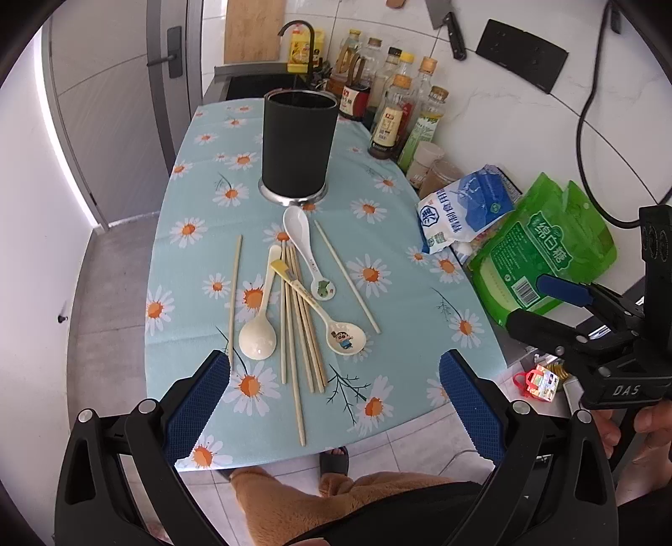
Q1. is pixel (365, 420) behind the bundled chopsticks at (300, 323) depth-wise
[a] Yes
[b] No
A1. b

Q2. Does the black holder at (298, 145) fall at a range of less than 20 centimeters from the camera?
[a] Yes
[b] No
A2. b

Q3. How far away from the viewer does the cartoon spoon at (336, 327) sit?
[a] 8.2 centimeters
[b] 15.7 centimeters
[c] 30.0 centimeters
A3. c

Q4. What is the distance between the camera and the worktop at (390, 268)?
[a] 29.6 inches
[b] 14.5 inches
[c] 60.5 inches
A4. b

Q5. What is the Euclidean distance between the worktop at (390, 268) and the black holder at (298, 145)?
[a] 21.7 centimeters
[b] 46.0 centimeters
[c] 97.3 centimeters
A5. a

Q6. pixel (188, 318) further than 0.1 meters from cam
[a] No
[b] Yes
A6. b

